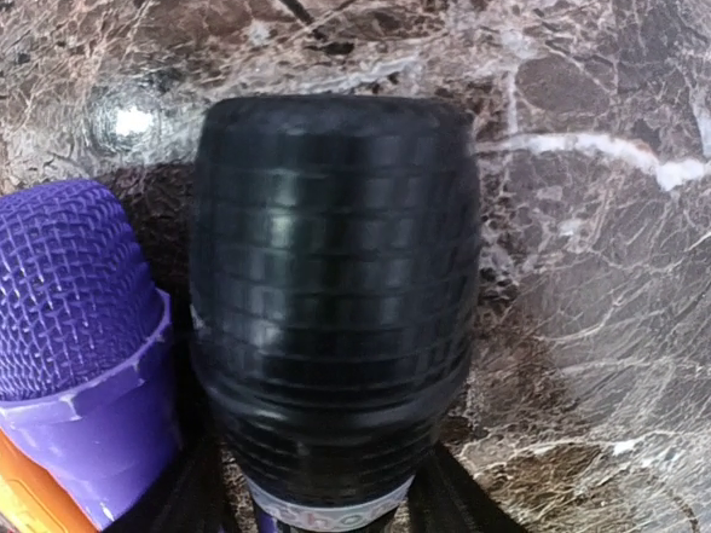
In Hebrew reading order, which of the black microphone located at (330, 303) or the purple microphone located at (52, 303) would be read first?
=> the black microphone
For a narrow frame that holds only half the photo, right or left, which half should go in so the purple microphone located at (52, 303) is excluded?
=> right
